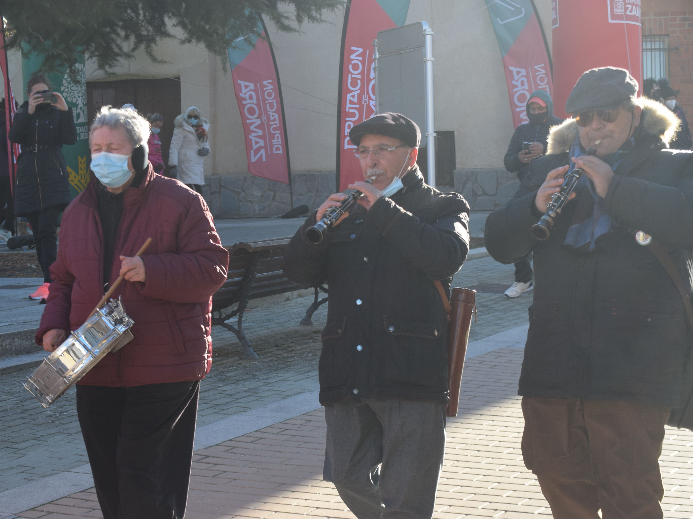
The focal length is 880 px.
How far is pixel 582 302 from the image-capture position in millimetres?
2947

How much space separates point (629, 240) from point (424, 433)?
96cm

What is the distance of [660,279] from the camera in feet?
9.48

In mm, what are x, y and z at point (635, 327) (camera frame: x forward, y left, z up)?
(2870, -943, -221)

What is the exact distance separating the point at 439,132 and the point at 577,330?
52.4 feet

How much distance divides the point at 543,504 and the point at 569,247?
4.97 feet

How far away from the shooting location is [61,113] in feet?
27.1

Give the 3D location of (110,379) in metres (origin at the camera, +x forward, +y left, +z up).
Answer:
(3.21, 0.87, -0.44)

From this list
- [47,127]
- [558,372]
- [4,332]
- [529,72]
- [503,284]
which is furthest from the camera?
[529,72]

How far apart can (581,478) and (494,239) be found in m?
0.89

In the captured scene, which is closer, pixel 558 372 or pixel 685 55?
pixel 558 372

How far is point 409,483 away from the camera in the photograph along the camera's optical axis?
3025 millimetres

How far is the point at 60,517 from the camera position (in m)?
3.86

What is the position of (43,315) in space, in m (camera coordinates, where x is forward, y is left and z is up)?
(3.38, 1.17, -0.22)

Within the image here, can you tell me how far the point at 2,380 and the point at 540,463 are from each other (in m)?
4.73

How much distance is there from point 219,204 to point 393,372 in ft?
52.9

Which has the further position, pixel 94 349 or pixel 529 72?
pixel 529 72

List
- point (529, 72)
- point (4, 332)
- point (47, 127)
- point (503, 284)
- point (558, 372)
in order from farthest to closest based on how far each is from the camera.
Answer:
1. point (529, 72)
2. point (503, 284)
3. point (47, 127)
4. point (4, 332)
5. point (558, 372)

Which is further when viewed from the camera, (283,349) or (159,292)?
(283,349)

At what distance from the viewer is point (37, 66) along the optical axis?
461 inches

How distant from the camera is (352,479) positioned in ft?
10.3

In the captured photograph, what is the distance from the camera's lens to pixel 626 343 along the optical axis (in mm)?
2878

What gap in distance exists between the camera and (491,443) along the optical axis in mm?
4838
